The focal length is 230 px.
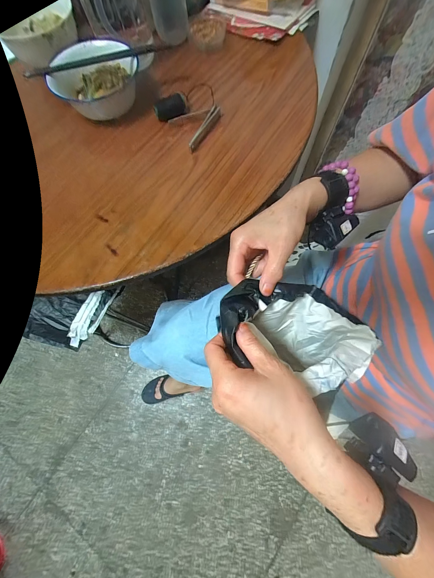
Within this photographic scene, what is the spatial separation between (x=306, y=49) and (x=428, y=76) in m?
0.397

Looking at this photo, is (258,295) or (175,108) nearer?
(258,295)

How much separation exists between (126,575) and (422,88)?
1.783 metres

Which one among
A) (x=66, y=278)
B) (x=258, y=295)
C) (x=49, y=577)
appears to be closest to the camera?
(x=258, y=295)

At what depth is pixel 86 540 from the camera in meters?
0.830

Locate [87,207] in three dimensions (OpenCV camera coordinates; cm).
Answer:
(-20.6, -12.8, 36.2)

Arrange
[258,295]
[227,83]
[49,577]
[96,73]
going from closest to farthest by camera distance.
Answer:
[258,295] < [96,73] < [227,83] < [49,577]

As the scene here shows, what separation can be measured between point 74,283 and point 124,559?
1095 millimetres

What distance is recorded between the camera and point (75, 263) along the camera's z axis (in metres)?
0.331

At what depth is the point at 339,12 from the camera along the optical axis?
57.3 cm

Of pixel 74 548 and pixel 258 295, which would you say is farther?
pixel 74 548

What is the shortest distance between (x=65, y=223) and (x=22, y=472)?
1.123 meters

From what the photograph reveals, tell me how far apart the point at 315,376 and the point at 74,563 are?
1.206 metres

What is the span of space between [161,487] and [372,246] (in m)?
1.076

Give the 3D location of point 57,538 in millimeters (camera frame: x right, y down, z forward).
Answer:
(-581, 909, 830)

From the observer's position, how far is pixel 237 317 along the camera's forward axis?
0.245 meters

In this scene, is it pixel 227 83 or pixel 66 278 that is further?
pixel 227 83

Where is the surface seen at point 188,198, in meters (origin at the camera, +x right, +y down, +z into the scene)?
(-0.045, -0.143, 0.362)

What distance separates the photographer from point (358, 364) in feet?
0.847

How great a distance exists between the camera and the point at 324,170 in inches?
11.96

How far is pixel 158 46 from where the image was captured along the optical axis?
49.4 cm

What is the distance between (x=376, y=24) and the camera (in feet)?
1.765

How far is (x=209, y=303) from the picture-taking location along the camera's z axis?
0.442 metres
